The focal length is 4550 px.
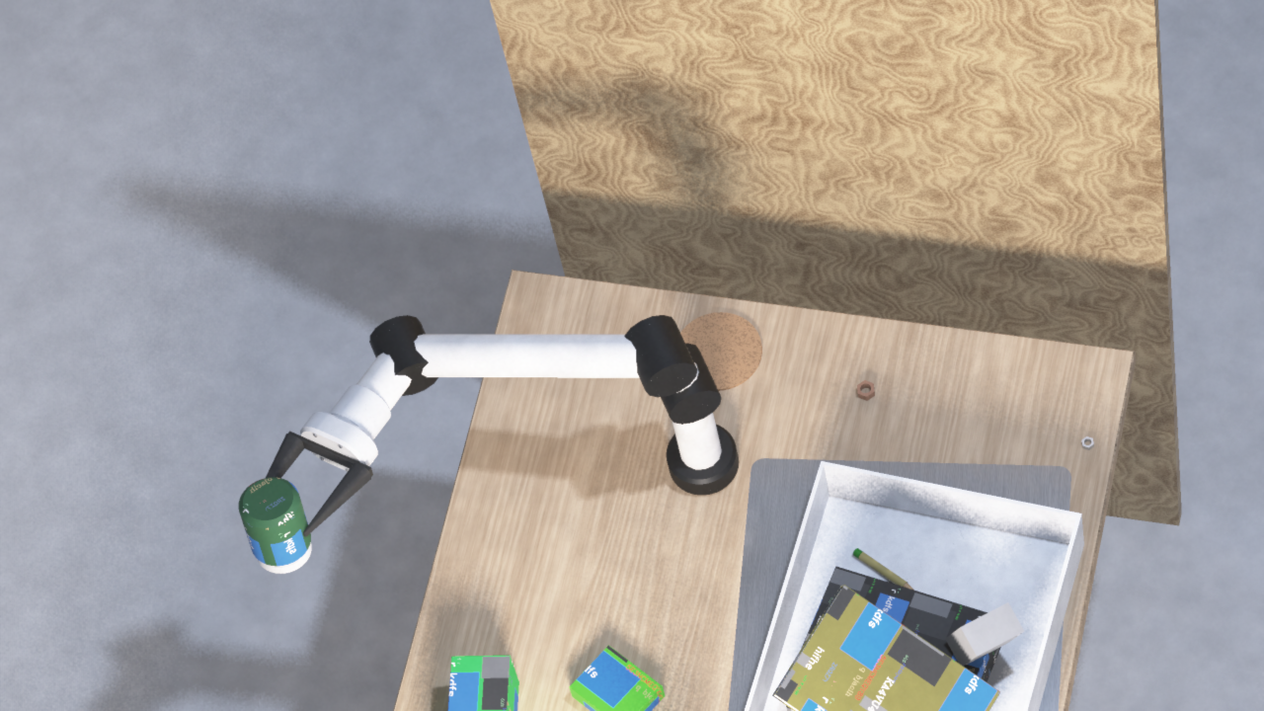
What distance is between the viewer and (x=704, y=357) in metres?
5.281

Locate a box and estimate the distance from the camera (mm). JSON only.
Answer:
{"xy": [615, 685], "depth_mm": 5062}

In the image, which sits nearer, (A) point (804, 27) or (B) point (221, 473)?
(A) point (804, 27)

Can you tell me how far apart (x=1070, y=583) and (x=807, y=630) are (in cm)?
29.9

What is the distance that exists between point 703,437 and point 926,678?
39.8cm

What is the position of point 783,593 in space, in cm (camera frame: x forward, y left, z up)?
(503.9, -16.8, -26.4)

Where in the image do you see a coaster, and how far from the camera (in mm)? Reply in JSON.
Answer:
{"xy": [726, 347], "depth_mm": 5285}

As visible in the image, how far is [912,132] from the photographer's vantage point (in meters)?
5.207

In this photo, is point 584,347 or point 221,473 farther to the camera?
point 221,473

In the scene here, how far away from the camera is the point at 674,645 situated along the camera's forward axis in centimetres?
510.8

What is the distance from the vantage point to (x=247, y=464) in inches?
241.74

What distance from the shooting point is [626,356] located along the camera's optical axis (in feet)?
16.306

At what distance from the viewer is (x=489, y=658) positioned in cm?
505.0

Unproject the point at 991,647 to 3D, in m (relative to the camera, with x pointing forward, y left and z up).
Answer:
(4.943, -0.391, -0.317)

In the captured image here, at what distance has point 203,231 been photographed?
6.333 m

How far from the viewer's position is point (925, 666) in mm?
4929

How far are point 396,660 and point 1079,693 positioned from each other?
35.19 inches

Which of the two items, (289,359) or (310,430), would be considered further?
(289,359)

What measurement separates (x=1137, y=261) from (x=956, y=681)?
66.8 centimetres
